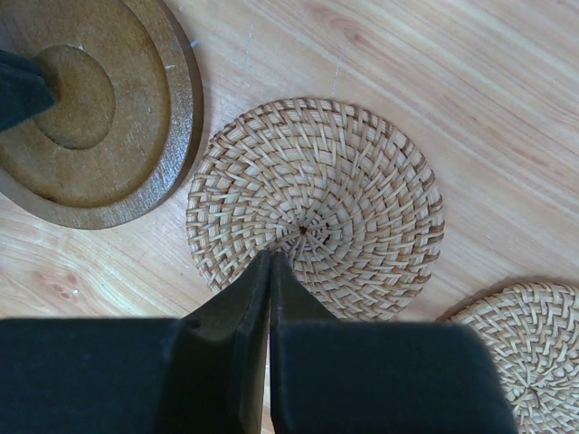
Could you check if point <169, 180> is closer to the camera than 8 cm?
A. No B. Yes
A
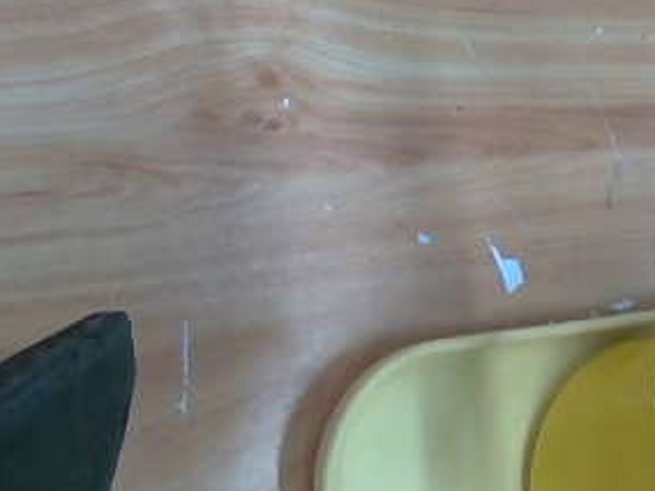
Could you check if point <264, 478> is closer to the camera than 30 cm?
A. No B. Yes
B
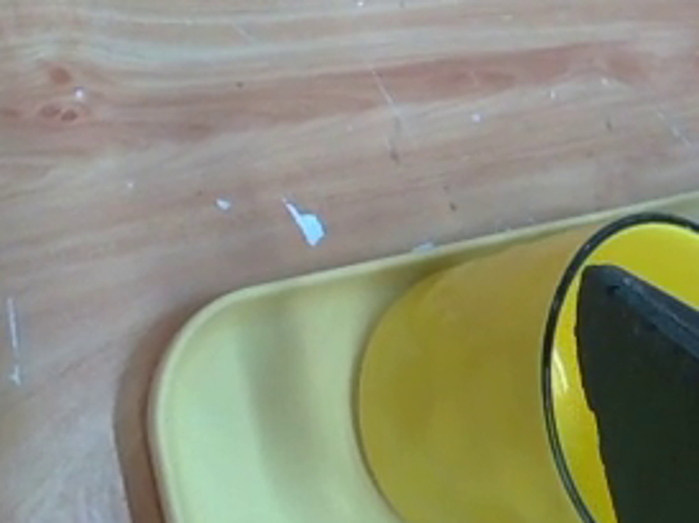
Could you check if point <225, 404> is closer to the camera than 40 cm?
A. No B. Yes
B
